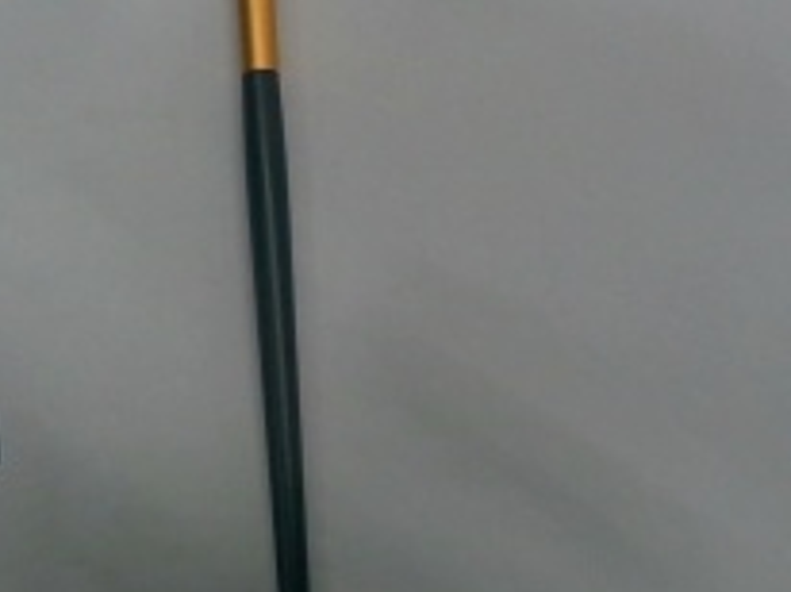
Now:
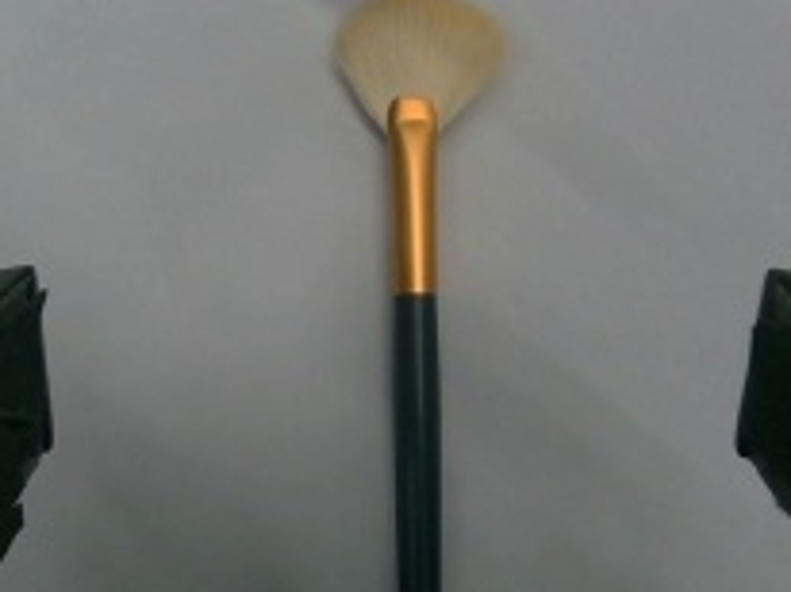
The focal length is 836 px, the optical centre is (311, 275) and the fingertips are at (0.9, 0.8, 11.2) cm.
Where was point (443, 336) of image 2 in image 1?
[287, 111]
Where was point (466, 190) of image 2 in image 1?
out of view
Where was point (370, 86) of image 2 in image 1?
out of view
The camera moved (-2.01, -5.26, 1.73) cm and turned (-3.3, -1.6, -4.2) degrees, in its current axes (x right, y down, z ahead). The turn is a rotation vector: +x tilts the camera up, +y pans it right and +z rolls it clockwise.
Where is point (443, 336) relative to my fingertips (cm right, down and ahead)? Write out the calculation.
Same point in image 1: (287, 111)
Lens distortion: small
Corrected for the turn = (287, 111) rotated by (3.3, 1.6, 4.2) degrees = (324, 60)
Parallax in y = 60 - 336 = -276 px
Pixels from centre = 60 - 275 = -215 px
Depth = (focal length * move down - pixels from centre * move ahead) / parallax = (836 * (-5.26) - (-215) * 1.73) / (-276) = (-4397.36 - (-371.95)) / (-276) = -4025.41 / (-276) = 14.6 cm
Right of the camera = (x - centre x) * depth / focal length = (443 - 311) * 14.6 / 836 = 2.3 cm
Down from the camera = (y - centre y) * depth / focal length = (336 - 275) * 14.6 / 836 = 1.1 cm
From the fingertips = (right, down, depth) - fingertips = (2.3, 1.1, 14.6) - (0.9, 0.8, 11.2) = (1.4, 0.3, 3.4) cm
Would the fingertips close on that exact spot? no
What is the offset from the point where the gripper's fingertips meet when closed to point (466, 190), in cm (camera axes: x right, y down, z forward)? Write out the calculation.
Same point in image 1: out of view, so can't triangulate
Depth ≈ 15.0 cm
Right of the camera = (x - centre x) * depth / focal length = (466 - 311) * 15.0 / 836 = 2.8 cm
Down from the camera = (y - centre y) * depth / focal length = (190 - 275) * 15.0 / 836 = -1.5 cm
From the fingertips = (right, down, depth) - fingertips = (2.8, -1.5, 15.0) - (0.9, 0.8, 11.2) = (1.9, -2.3, 3.8) cm
Would the fingertips close on that exact spot? no
